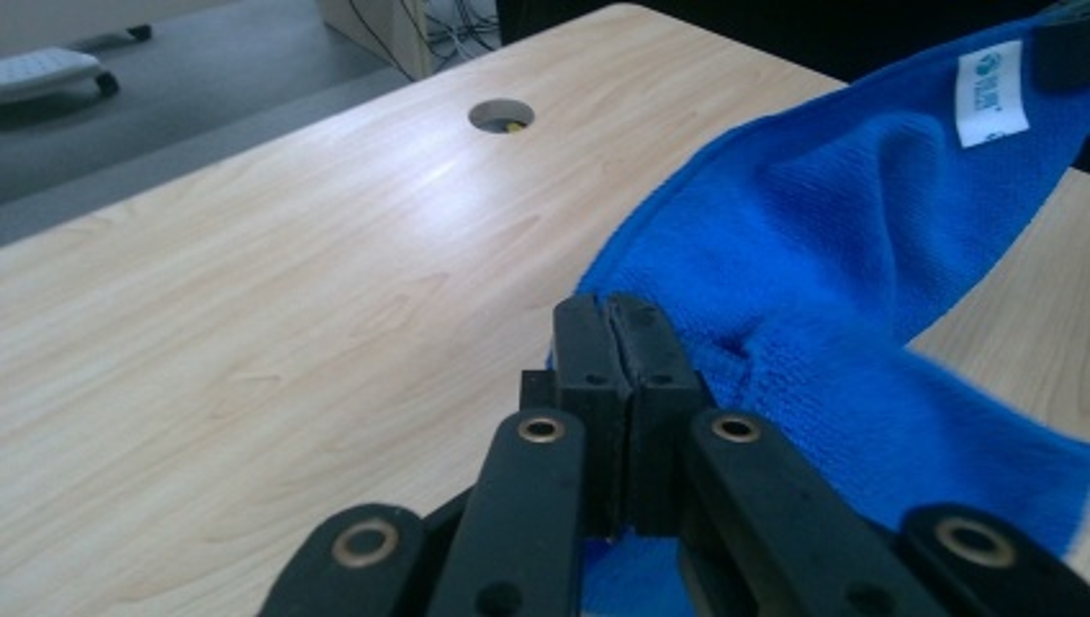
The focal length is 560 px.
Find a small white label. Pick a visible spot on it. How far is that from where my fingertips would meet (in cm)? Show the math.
Where the fingertips would meet: pixel (596, 340), depth: about 11.2 cm
Small white label: pixel (991, 91), depth: about 19.1 cm
Forward = object depth - fingertip depth = 19.1 - 11.2 = 7.9 cm
Right of the fingertips: about 14.5 cm
Down from the fingertips: about -8.2 cm
Total distance = sqrt(forward^2 + right^2 + down^2) = sqrt(7.9^2 + 14.5^2 + (-8.2)^2) = 18.4 cm
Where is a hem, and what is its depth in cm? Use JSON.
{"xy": [633, 271], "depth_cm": 14.8}
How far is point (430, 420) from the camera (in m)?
0.248
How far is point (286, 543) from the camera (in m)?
0.211
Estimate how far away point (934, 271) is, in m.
0.191
